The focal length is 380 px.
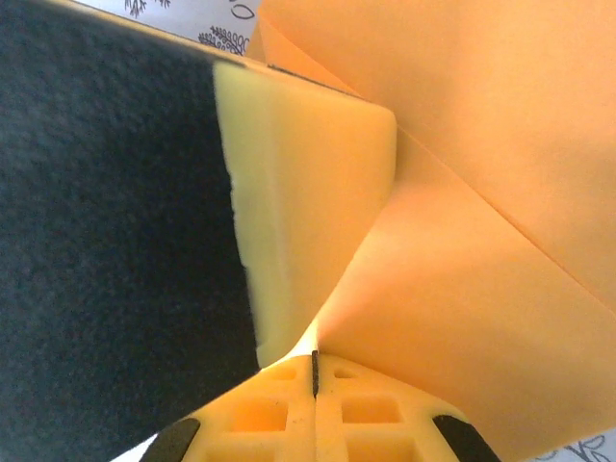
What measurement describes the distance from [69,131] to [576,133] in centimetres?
6.1

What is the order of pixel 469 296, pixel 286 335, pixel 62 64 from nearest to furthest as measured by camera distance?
pixel 62 64 → pixel 286 335 → pixel 469 296

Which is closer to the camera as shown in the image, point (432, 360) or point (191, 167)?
point (191, 167)

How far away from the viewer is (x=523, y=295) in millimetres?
62

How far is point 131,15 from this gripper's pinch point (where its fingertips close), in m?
0.10

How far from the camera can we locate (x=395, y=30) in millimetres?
62

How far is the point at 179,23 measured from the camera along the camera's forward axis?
8.7cm

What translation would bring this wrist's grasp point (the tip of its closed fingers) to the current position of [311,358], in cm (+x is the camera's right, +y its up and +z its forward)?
(-0.1, 0.6, -0.7)

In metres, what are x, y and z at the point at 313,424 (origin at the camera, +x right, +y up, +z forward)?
(0.000, -0.032, 0.061)

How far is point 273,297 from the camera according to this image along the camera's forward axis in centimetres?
4.2

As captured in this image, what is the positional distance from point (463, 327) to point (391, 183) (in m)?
0.03

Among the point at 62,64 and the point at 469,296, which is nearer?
the point at 62,64

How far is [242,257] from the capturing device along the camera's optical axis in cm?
3.8

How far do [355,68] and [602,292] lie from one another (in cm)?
5.4

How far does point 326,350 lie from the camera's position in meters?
0.09

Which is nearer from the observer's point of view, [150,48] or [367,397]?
[150,48]

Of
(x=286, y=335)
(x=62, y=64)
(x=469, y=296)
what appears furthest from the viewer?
(x=469, y=296)

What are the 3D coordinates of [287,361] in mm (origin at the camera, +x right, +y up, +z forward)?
(-5, -29, 85)

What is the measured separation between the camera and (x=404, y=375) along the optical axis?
0.08m

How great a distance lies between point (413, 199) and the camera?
6.8 cm

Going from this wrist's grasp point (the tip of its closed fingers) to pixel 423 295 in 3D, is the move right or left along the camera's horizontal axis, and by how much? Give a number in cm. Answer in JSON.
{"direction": "right", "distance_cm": 2.0}

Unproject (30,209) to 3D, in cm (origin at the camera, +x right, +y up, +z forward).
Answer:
(-2.2, 0.2, 2.8)

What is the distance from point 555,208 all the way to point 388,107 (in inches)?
1.23

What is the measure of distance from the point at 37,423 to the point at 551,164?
0.07m

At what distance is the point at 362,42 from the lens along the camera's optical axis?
6.5cm

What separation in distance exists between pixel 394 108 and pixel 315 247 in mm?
35
